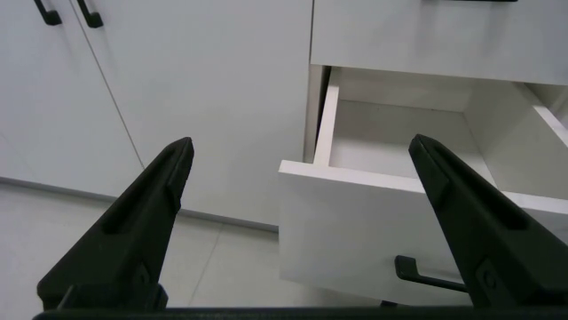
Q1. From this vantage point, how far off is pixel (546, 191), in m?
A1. 0.390 m

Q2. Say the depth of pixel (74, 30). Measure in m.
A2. 0.489 m

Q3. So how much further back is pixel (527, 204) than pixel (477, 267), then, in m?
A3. 0.155 m

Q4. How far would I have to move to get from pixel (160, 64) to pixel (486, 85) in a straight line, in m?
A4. 0.604 m

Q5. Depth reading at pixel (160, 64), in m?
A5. 0.495 m

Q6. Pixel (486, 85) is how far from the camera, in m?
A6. 0.558 m

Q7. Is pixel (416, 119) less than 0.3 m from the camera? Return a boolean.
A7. false

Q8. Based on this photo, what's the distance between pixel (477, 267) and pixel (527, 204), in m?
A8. 0.213 m

